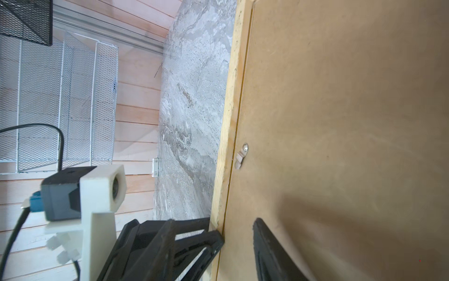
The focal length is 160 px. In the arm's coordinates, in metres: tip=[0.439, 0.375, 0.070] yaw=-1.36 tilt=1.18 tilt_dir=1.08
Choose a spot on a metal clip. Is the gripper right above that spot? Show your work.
Metal clip: pixel (240, 155)
Where the gripper would land: (260, 217)
Error right in the image ≈ -0.019 m
Error up in the image ≈ 0.043 m
Image right, in the arm's axes = (cos(yaw), sin(yaw)) = (cos(-1.36), sin(-1.36)) = (0.209, -0.978)
Image up, in the arm's axes = (-sin(yaw), cos(yaw)) = (0.978, 0.209)
Move = error right × image right + error up × image up = -0.019 × (0.209, -0.978) + 0.043 × (0.978, 0.209) = (0.038, 0.028) m
Goal = tip + move = (0.439, 0.375) + (0.038, 0.028) = (0.477, 0.403) m
Distance to move = √(0.038² + 0.028²) = 0.047 m
Lined up (within 0.02 m)? 0.047 ≥ 0.02, so no
